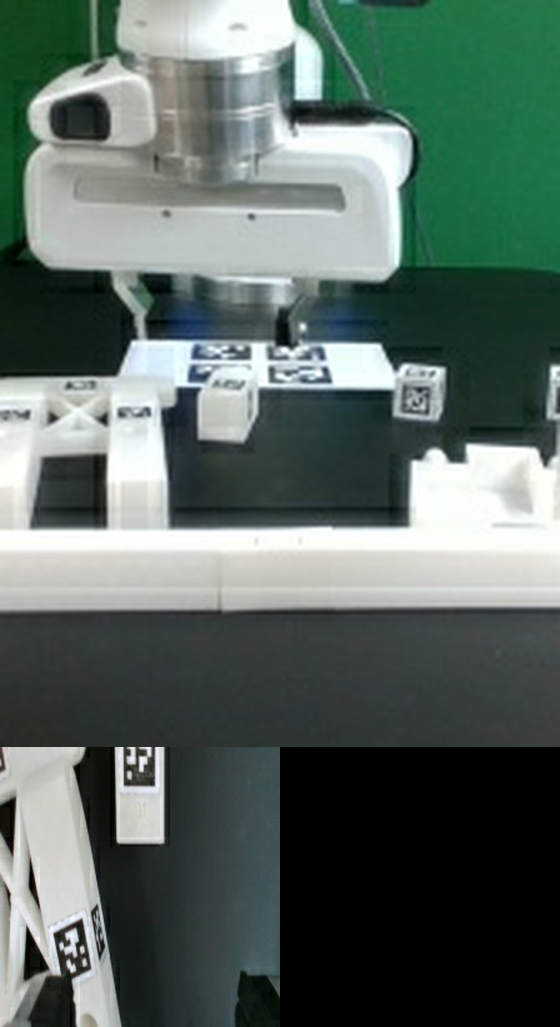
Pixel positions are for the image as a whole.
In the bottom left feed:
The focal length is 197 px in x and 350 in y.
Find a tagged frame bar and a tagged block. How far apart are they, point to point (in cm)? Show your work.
Tagged frame bar: pixel (56, 897), depth ≈ 13.0 cm
Tagged block: pixel (140, 797), depth ≈ 12.6 cm
Gap across the image ≈ 6.6 cm
Depth gap = 13.0 - 12.6 = 0.4 cm
Straight-line distance = sqrt(gap across the image^2 + depth gap^2) = sqrt(6.6^2 + 0.4^2) = 6.6 cm
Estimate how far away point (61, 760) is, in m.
0.13
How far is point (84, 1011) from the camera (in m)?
0.13
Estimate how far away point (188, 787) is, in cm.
15.5
